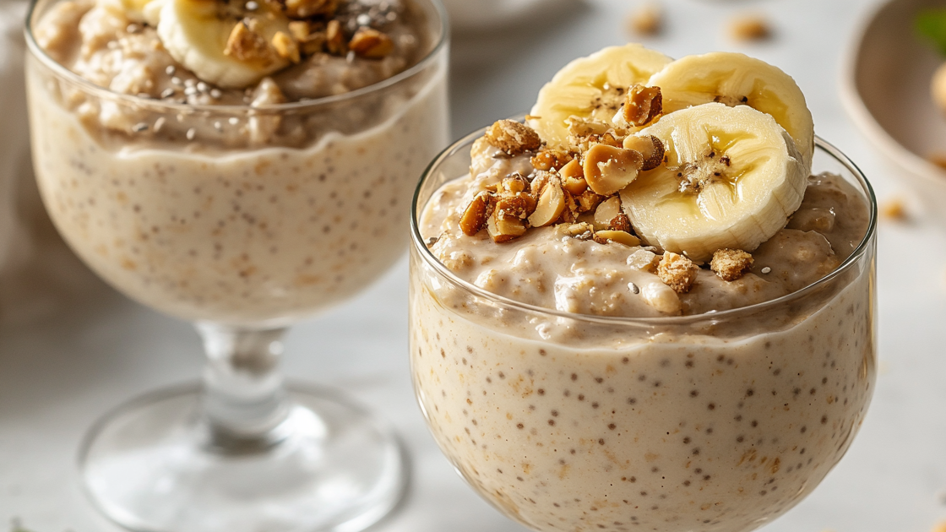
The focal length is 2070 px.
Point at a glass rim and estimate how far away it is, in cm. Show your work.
Location: (649, 320)
Edge pixels: (413, 250), (867, 250)
Size in pixels = 867 - 413 = 454 px
Actual size ~ 7.8 cm
Distance from the camera = focal length * actual size / size in pixels = 2070 * 7.8 / 454 = 35.6 cm
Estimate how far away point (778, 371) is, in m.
0.35
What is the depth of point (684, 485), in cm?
35.6
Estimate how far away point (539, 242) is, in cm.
35.3
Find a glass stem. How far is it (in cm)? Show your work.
Location: (242, 388)
Edge pixels: (240, 328), (246, 452)
Size in pixels = sqrt((246 - 240)**2 + (452 - 328)**2) = 124 px
Actual size ~ 2.9 cm
Distance from the camera = focal length * actual size / size in pixels = 2070 * 2.9 / 124 = 48.4 cm
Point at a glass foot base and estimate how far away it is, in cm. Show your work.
Location: (247, 481)
Edge pixels: (83, 471), (405, 476)
Size in pixels = sqrt((405 - 83)**2 + (476 - 471)**2) = 322 px
Actual size ~ 7.5 cm
Distance from the camera = focal length * actual size / size in pixels = 2070 * 7.5 / 322 = 48.2 cm
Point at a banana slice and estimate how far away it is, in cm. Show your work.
Location: (716, 182)
Edge pixels: (630, 219), (795, 148)
Size in pixels = sqrt((795 - 630)**2 + (219 - 148)**2) = 180 px
Actual size ~ 3.1 cm
Distance from the camera = focal length * actual size / size in pixels = 2070 * 3.1 / 180 = 35.6 cm
